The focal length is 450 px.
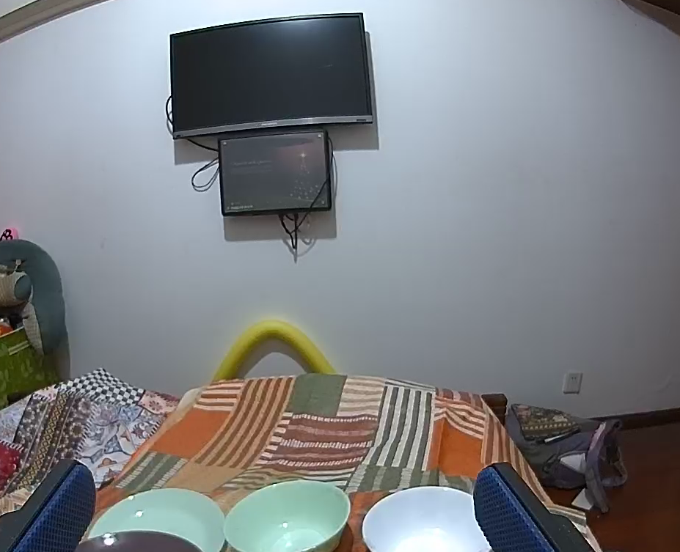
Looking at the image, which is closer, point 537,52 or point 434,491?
point 434,491

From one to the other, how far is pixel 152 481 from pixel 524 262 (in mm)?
1510

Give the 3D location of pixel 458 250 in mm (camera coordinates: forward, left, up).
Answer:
(1678, -446, 104)

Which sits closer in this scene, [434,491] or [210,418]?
[434,491]

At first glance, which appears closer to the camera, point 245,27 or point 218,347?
point 245,27

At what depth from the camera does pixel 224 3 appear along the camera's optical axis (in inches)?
61.26

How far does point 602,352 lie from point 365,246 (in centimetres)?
113.8

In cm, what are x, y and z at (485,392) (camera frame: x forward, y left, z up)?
(175.1, -60.4, -45.7)

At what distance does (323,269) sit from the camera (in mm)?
1692

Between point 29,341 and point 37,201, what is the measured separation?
625mm

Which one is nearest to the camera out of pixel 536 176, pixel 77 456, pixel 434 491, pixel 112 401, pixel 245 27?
pixel 434 491

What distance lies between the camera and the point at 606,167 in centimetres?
162.8

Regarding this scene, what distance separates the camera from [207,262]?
169.0cm

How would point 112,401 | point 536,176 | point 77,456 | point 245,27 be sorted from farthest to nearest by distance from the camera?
point 536,176 → point 245,27 → point 112,401 → point 77,456

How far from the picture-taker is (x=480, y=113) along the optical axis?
5.285 ft

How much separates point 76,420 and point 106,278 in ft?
2.904

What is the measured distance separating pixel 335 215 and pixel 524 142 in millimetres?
801

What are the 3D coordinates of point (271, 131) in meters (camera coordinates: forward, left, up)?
(1.565, 0.232, 0.524)

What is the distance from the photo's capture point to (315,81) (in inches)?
60.21

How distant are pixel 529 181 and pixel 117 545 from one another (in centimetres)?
172.8

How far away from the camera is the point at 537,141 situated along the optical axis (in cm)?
162.1

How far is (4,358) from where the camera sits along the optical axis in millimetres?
1353

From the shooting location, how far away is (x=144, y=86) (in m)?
1.599
